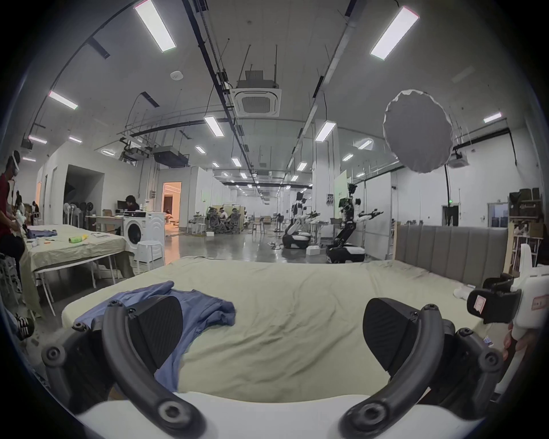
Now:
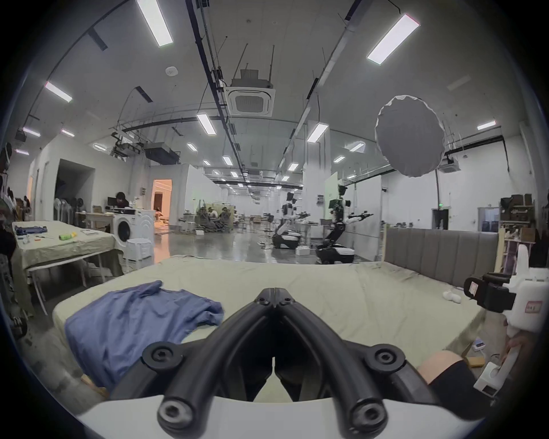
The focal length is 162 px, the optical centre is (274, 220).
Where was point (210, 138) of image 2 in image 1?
[218, 140]
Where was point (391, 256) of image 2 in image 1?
[402, 254]
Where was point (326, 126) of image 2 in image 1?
[333, 124]
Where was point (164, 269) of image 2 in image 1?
[175, 269]
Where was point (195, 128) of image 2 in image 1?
[203, 131]
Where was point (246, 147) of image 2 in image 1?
[255, 147]
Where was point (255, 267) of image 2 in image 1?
[266, 267]
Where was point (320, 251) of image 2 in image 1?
[330, 251]
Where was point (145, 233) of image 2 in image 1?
[155, 235]
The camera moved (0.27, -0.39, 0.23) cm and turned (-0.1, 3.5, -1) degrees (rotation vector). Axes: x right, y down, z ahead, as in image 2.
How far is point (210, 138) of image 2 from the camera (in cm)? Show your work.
Same point in image 1: (218, 140)
Lens distortion: too large to triangulate
Depth ≈ 747.0 cm
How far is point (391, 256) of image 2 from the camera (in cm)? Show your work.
Same point in image 1: (402, 254)
Lens distortion: too large to triangulate
Depth ≈ 124.2 cm
